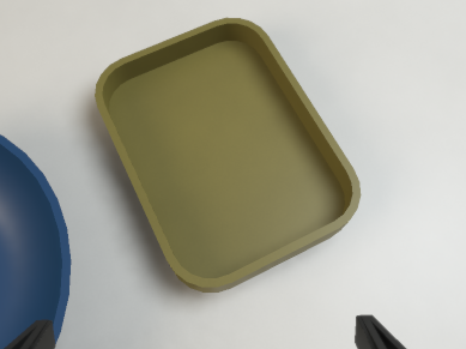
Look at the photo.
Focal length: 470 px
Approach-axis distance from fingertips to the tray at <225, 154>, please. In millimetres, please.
around 107 millimetres
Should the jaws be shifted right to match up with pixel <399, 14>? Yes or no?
yes
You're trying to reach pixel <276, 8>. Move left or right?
right
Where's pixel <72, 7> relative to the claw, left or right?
left
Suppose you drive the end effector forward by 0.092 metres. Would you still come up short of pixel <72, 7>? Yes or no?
yes
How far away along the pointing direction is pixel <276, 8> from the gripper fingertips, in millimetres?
around 158 millimetres
